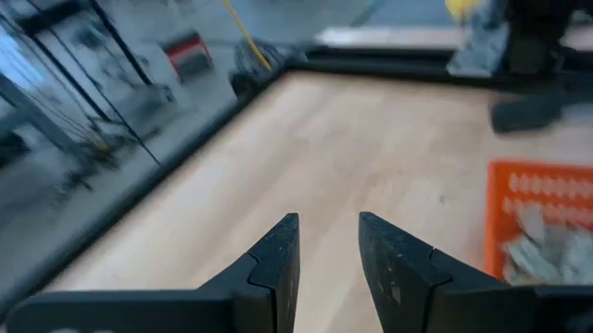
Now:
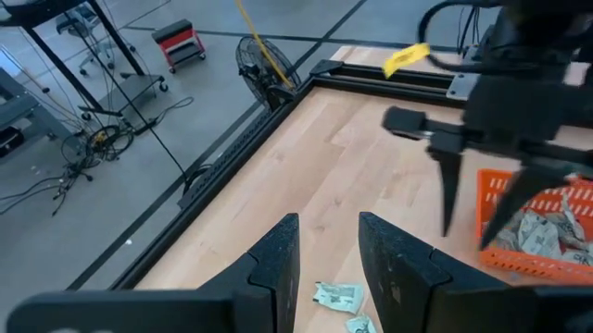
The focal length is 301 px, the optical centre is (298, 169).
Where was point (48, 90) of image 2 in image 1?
[54, 99]
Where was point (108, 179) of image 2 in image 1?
[108, 189]
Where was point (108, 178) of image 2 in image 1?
[108, 188]
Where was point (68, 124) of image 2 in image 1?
[72, 132]
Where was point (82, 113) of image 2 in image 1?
[87, 122]
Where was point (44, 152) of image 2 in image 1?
[46, 161]
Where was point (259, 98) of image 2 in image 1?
hidden
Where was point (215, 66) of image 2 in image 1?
[221, 74]
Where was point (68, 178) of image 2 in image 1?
[67, 187]
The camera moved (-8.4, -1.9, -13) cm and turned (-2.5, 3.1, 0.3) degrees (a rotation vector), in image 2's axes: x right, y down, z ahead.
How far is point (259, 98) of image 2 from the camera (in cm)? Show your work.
In image 1: hidden, so can't triangulate
Depth by eye ~ 194.5 cm
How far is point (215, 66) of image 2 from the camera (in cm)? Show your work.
In image 1: (221, 74)
Lens distortion: small
With the camera's turn undone = (221, 74) rotated by (2.5, -3.1, -0.3) degrees = (202, 58)
Disparity in x = 202 - 215 = -13 px
Pixels from centre = 202 - 298 = -96 px
Depth = (focal length * move right - pixels from centre * move ahead) / disparity = (301 * (-8.4) - (-96) * (-13)) / (-13) = (-2528.4 - 1248) / (-13) = -3776.4 / (-13) = 290.5 cm
